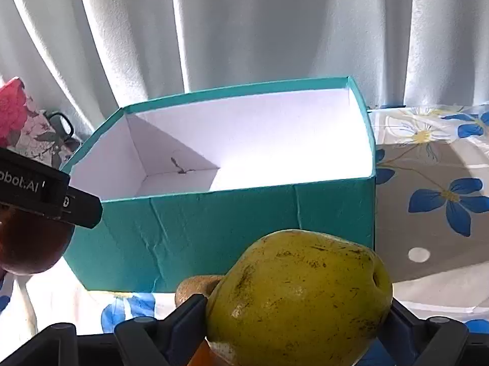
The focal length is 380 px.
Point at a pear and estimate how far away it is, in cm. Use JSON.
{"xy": [303, 303], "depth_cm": 10.3}
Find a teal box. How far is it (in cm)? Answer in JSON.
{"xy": [194, 176], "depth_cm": 47.4}
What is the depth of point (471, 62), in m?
0.50
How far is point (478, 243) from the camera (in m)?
0.32
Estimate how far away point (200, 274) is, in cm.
30.4
